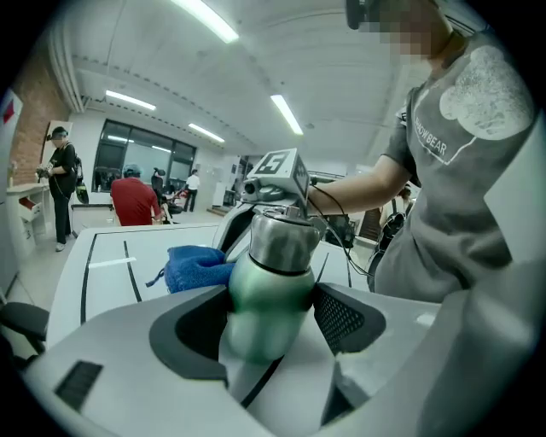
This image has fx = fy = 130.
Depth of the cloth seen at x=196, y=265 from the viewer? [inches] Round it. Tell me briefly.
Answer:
The estimated depth of the cloth seen at x=196, y=265 from the camera is 4 inches.
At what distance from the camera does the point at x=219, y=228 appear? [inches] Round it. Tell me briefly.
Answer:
In this image, the depth of the point at x=219, y=228 is roughly 7 inches.
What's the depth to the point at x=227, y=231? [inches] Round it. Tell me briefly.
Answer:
Seen from the camera, the point at x=227, y=231 lies at a depth of 7 inches.
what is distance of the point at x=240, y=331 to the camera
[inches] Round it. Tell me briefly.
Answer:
Along the camera's viewing axis, the point at x=240, y=331 is 3 inches out.
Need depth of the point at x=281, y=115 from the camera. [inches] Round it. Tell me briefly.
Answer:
The estimated depth of the point at x=281, y=115 from the camera is 97 inches.
